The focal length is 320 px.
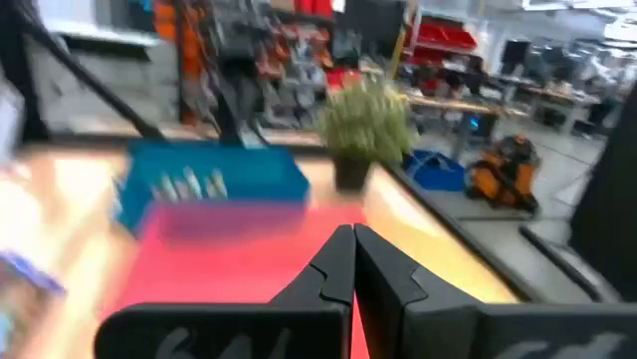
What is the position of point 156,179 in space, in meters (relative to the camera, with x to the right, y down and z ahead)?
(-0.269, -0.004, 0.531)

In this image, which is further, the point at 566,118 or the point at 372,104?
the point at 566,118

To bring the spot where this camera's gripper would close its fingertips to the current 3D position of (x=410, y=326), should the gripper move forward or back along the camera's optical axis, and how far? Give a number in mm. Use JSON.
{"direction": "back", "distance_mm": 56}

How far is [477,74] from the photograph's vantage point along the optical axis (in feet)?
10.707

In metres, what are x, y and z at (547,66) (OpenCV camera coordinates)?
(2.645, -1.329, 3.710)

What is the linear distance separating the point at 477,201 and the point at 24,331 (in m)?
2.838

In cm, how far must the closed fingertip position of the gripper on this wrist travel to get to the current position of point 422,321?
6.0

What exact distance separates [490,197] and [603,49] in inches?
103.49

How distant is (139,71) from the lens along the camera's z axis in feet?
9.990

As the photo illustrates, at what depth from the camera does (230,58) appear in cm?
48.1

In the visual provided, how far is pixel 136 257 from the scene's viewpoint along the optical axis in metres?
0.304

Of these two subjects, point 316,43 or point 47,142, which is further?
point 316,43

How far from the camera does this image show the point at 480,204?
2.622 m

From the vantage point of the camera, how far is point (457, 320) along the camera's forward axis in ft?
0.126

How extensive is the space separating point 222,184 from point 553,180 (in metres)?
3.631

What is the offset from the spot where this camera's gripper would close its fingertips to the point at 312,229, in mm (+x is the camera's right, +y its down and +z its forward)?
(-21, 46, 324)

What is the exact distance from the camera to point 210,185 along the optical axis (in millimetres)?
527

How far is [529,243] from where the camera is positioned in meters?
2.221

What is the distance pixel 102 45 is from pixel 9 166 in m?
3.006

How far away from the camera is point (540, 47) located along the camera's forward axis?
143.74 inches

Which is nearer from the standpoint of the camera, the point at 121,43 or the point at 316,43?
the point at 316,43

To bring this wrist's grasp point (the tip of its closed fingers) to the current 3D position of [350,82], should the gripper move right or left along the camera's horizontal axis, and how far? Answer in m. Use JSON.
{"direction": "right", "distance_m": 0.043}

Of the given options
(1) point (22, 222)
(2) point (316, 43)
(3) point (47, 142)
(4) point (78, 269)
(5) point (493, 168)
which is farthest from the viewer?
(5) point (493, 168)

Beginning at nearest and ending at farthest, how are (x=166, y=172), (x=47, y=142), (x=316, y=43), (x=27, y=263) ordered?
(x=27, y=263) < (x=166, y=172) < (x=47, y=142) < (x=316, y=43)

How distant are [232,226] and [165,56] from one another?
242.6 cm

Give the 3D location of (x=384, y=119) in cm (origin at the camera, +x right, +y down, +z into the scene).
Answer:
(10.7, -10.2, 53.2)

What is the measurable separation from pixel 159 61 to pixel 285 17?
1.052 m
